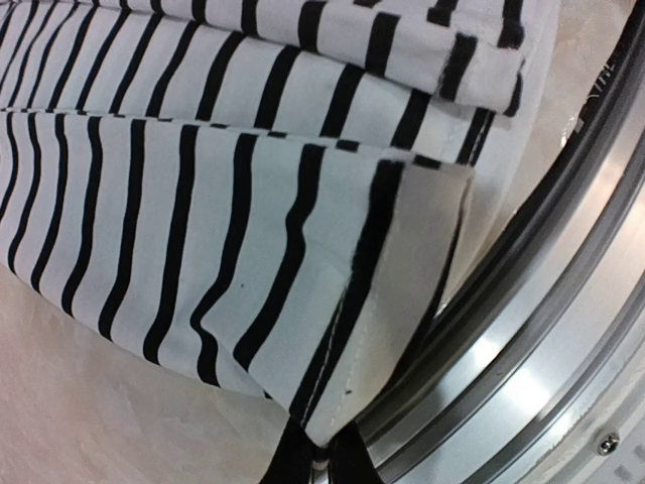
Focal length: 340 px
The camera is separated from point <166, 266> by 9.0cm.
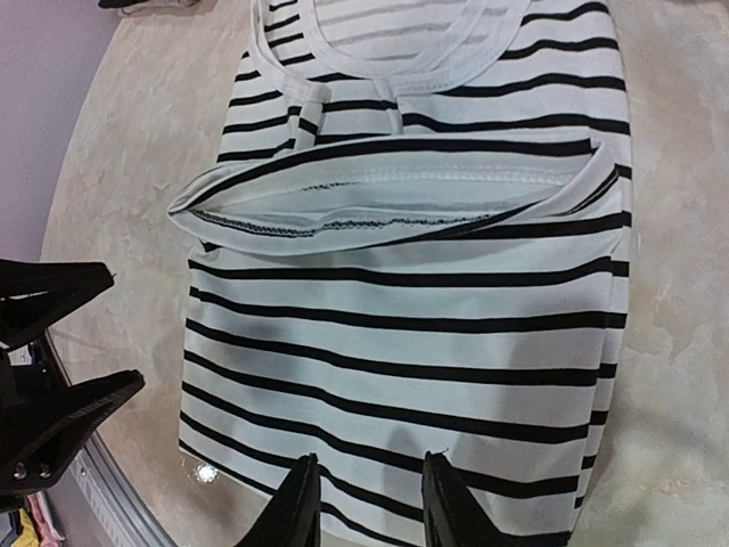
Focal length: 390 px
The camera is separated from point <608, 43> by 11.6cm.
